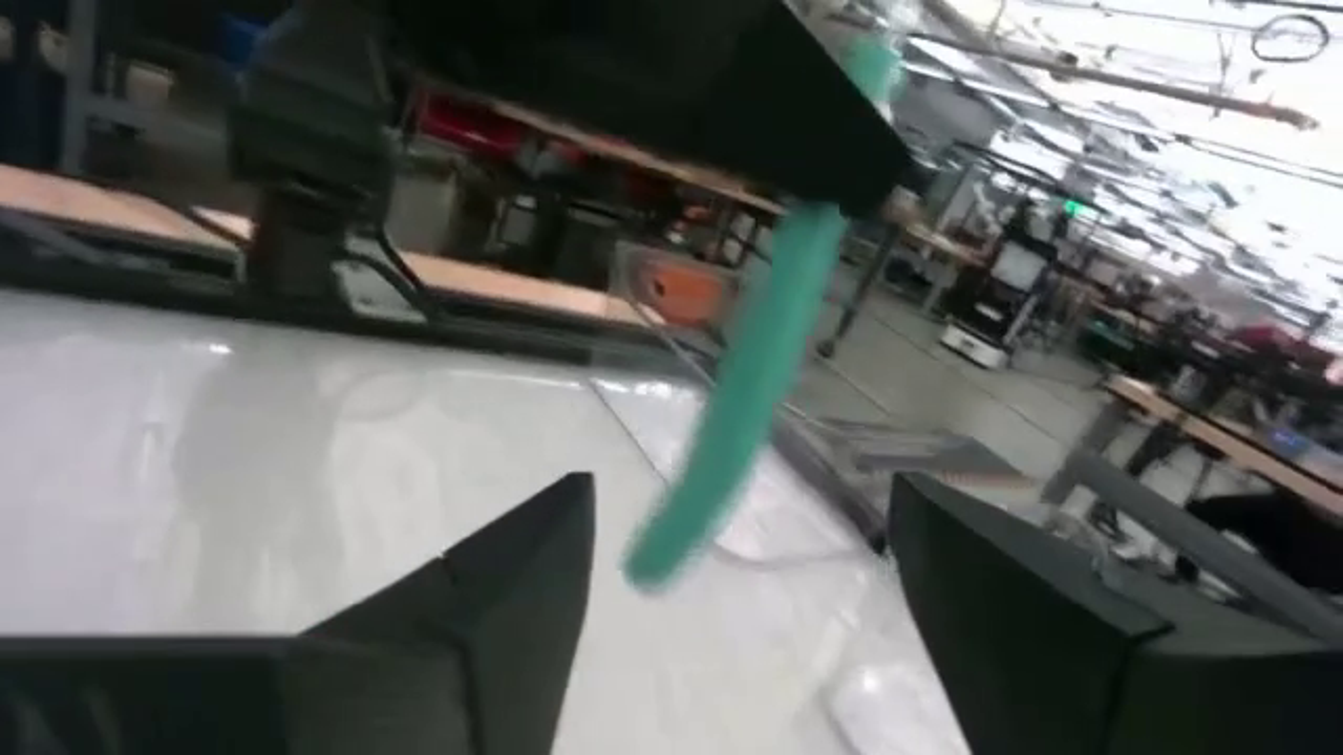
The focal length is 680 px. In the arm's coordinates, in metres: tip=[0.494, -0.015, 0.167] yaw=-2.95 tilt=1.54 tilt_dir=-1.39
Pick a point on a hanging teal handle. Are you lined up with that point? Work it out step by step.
Hanging teal handle: pixel (733, 399)
Going straight down, the gripper lands: below the image
Offset right in the image ≈ -0.003 m
Offset up in the image ≈ 0.021 m
Image right, in the arm's axes = (cos(yaw), sin(yaw)) = (cos(-2.95), sin(-2.95)) = (-0.982, -0.190)
Image up, in the arm's axes = (-sin(yaw), cos(yaw)) = (0.190, -0.982)
Move = offset right × image right + offset up × image up = -0.003 × (-0.982, -0.190) + 0.021 × (0.190, -0.982) = (0.007, -0.020) m
New position = tip + move = (0.494, -0.015) + (0.007, -0.020) = (0.501, -0.035) m
Length of the move = √(0.007² + (-0.020)²) = 0.021 m
Lined up (within 0.02 m)? 0.021 ≥ 0.02, so no
